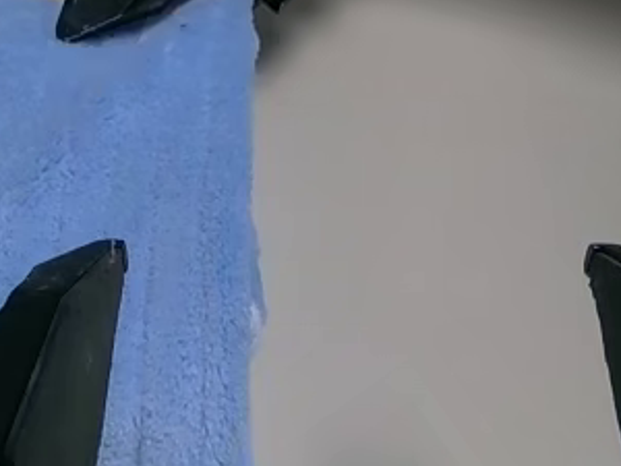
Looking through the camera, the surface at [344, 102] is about 295 millimetres away.
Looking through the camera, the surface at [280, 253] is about 243 millimetres away.
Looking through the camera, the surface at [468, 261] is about 247 millimetres away.
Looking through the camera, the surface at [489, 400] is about 215 millimetres away.
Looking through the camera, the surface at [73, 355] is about 95 millimetres away.
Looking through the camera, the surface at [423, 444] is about 205 millimetres away.
